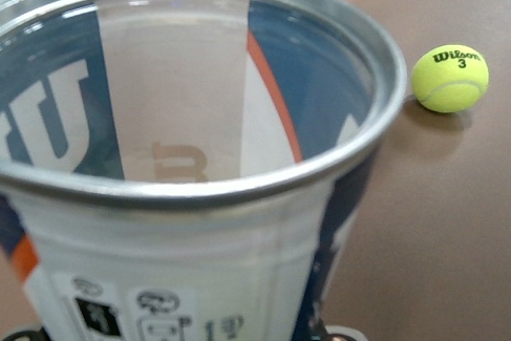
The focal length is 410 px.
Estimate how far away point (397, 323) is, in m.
0.248
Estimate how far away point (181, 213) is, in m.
0.065
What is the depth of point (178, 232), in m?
0.067
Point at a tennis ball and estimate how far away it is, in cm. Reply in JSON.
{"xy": [449, 79], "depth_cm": 38.8}
